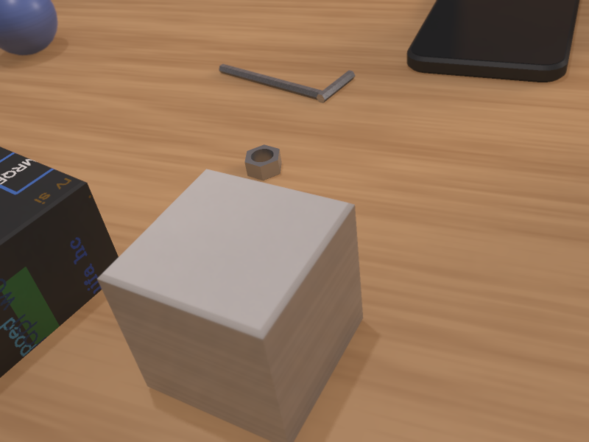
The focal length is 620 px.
### is the hex key at (289, 85) closer than 59 cm to the camera
yes

### Give me the range from the camera to the block at (241, 300). Use cm.
About 13 cm.

### Distance of the point at (474, 381) from the lens? Use cm.
Its depth is about 16 cm.

### what is distance of the point at (175, 356) to the camera
Use cm.
The depth is 15 cm.

### Tell me: the point at (83, 219) or the point at (121, 236), which is nearer the camera?
Pretty sure it's the point at (83, 219).

### Determine whether the nut at (263, 162) is positioned at a distance of less than 40 cm from the camera.
yes

### Looking at this photo, what's the depth of the point at (257, 412)? Use cm.
Maybe 15 cm.

### Work out how far the point at (323, 198) is from the camera's viewpoint. Use cm.
About 15 cm from the camera.

